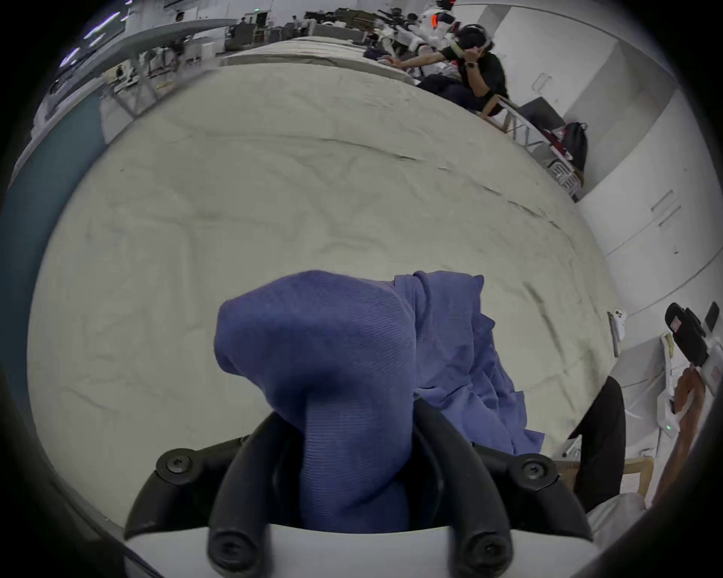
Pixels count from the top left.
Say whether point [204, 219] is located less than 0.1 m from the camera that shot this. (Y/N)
N.
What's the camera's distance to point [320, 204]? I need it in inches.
7.7 in.
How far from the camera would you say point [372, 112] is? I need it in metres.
0.331 m.
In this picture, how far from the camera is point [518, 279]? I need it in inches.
9.8 in.
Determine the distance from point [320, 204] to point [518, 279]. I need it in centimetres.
27.4 cm.
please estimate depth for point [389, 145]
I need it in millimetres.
281 mm.
